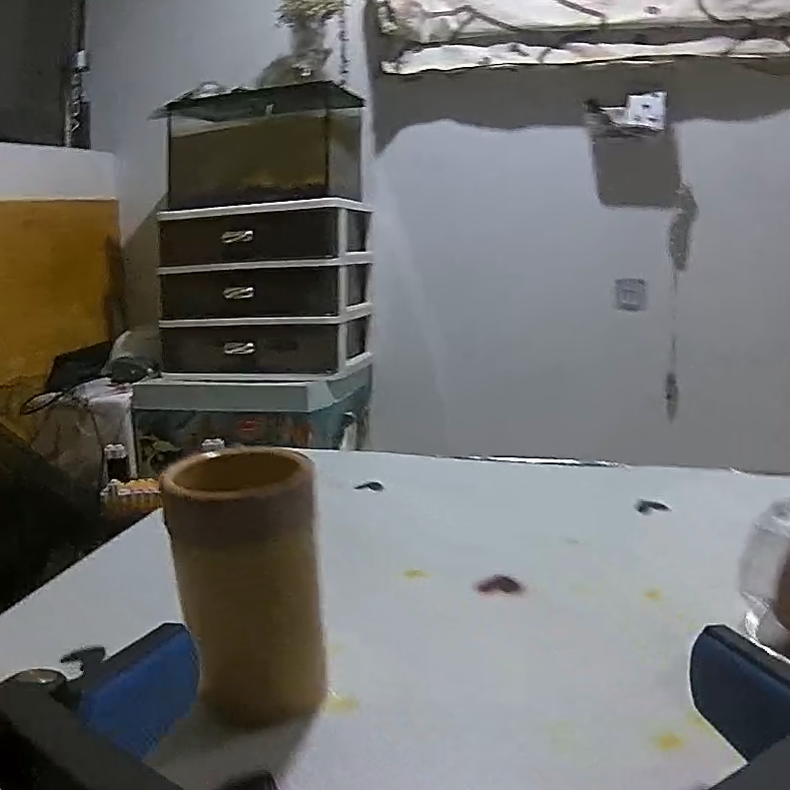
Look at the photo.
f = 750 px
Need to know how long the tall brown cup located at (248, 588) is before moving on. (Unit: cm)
~13.7 cm.
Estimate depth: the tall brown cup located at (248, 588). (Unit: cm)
~31.3 cm.
